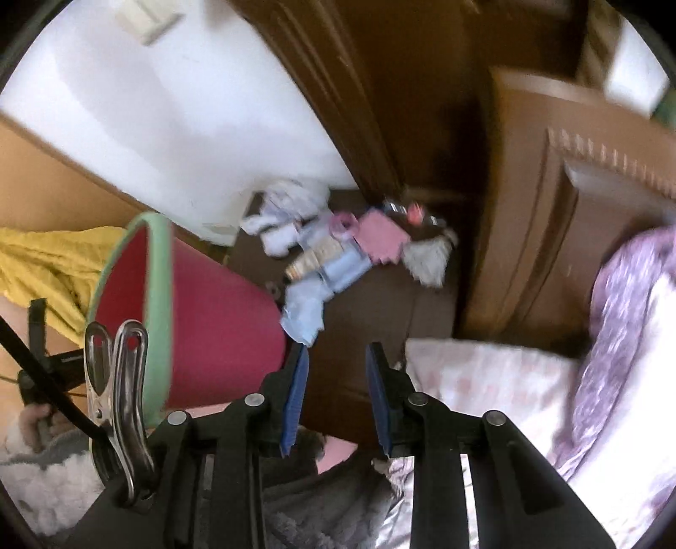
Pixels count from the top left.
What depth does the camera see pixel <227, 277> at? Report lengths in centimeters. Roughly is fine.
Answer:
Around 29 centimeters.
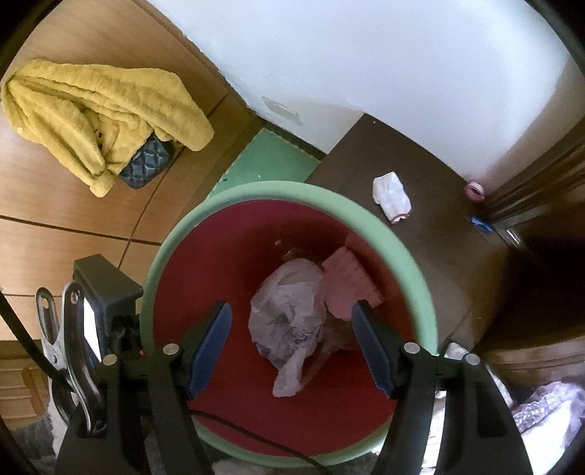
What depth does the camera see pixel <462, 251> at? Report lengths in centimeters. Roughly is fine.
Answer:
Around 31 centimeters.
